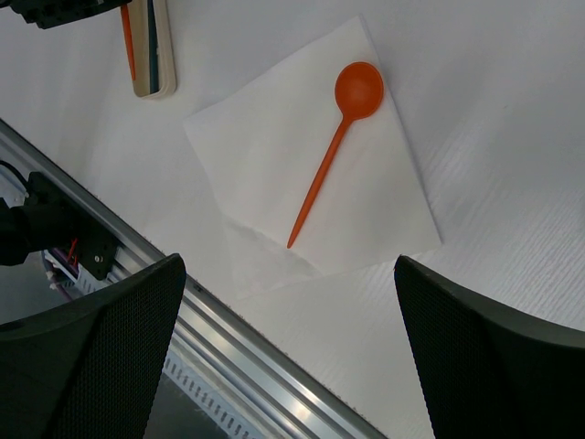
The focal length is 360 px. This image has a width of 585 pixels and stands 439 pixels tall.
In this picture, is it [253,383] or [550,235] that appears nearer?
[550,235]

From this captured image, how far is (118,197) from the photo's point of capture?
1.501 ft

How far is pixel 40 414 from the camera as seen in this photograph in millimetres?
68

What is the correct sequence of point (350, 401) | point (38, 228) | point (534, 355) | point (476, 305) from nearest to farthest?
point (534, 355), point (476, 305), point (350, 401), point (38, 228)

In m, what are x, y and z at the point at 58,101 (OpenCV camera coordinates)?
(-0.325, -0.162, 0.487)

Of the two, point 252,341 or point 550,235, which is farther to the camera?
point 252,341

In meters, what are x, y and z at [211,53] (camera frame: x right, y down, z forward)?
(-0.084, -0.168, 0.362)

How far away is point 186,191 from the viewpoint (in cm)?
40.3

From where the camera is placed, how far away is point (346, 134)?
0.308 meters

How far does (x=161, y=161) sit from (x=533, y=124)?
362 millimetres

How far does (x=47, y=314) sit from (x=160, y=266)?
0.149ft

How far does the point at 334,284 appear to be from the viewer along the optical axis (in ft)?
1.101

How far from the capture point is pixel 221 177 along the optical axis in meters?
0.377

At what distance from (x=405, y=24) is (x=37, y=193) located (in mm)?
533

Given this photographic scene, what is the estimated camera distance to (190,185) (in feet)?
1.309

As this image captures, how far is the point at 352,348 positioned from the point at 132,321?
27.3 centimetres

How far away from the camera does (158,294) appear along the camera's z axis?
4.68 inches

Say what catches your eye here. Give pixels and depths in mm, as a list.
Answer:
- spoon (358, 90): 284 mm
- paper napkin (255, 165): 355 mm
